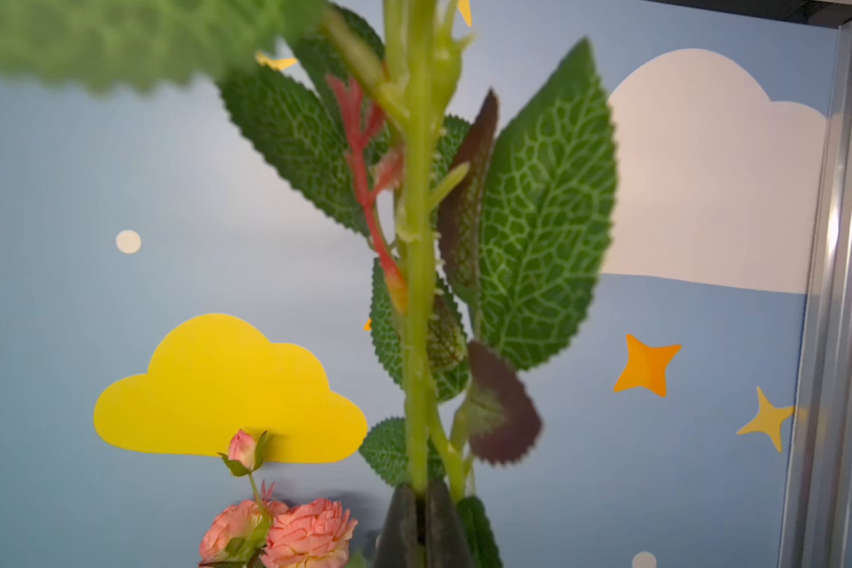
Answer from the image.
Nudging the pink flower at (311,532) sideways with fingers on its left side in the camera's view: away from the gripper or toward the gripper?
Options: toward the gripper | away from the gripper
toward the gripper
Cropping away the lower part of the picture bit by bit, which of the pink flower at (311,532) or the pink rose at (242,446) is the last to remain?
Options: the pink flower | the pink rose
the pink rose
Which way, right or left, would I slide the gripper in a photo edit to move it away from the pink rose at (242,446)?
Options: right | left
right
